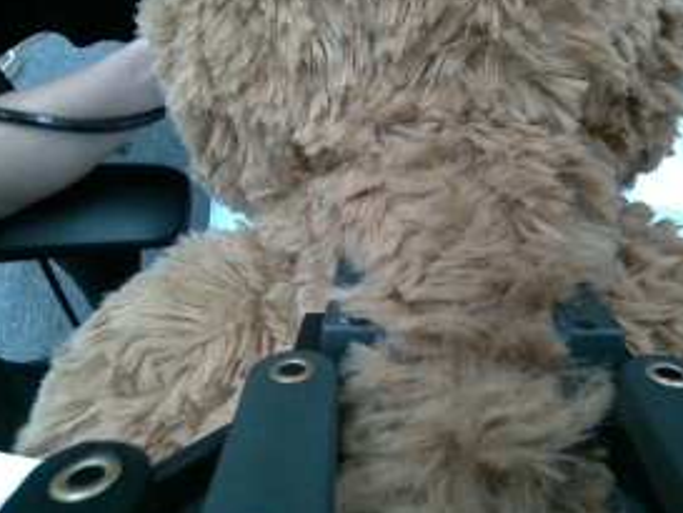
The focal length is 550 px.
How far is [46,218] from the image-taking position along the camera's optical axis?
1.651 feet

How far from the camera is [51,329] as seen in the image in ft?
4.026

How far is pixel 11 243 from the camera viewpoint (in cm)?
49.6

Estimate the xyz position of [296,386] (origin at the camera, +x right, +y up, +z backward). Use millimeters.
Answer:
(-5, -16, -70)

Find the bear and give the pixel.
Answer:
(454, 269)

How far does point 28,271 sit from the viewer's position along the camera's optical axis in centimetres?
129.8

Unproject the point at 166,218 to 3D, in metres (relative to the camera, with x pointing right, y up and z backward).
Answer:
(-0.156, 0.034, -0.508)

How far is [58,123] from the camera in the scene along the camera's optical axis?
45.0 cm

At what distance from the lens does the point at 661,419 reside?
6.0 cm

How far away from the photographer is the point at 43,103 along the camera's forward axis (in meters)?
0.451

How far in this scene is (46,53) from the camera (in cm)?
155.7

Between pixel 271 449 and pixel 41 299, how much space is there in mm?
1370

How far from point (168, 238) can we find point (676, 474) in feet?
1.615

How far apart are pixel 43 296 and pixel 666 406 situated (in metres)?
1.389
